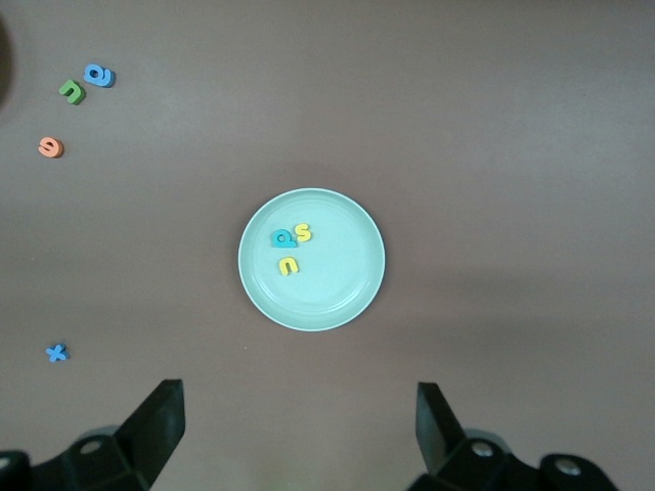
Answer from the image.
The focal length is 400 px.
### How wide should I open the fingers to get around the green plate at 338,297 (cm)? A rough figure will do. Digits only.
20

